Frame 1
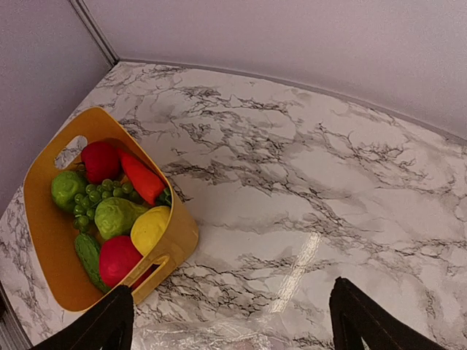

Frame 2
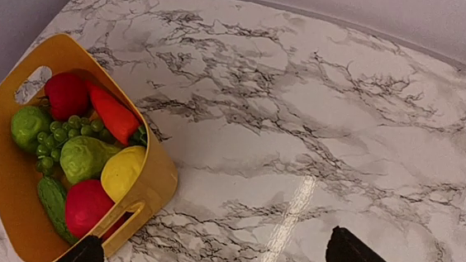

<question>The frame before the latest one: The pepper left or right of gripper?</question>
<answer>left</answer>
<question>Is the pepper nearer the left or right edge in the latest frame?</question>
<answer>left</answer>
